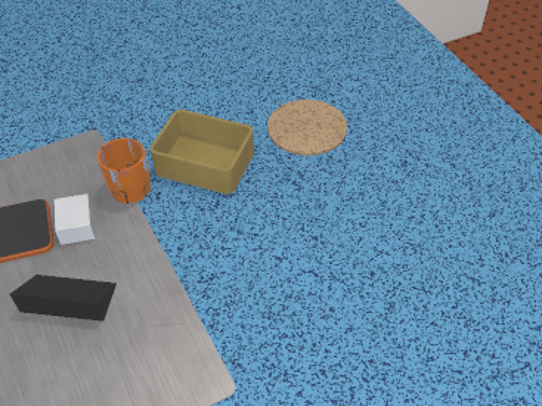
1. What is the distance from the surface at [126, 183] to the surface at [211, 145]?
13.4 centimeters
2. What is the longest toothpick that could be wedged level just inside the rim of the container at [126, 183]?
4.8 centimeters
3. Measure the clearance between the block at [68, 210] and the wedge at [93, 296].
4.2 centimeters
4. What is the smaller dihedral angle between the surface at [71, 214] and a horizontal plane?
0 deg
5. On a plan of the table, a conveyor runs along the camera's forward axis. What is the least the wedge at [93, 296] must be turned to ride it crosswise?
8 deg
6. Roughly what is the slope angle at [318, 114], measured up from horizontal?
0 deg
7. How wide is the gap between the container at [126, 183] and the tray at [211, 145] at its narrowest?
1.0 centimeters
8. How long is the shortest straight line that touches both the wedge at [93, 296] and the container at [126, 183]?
11.0 centimeters
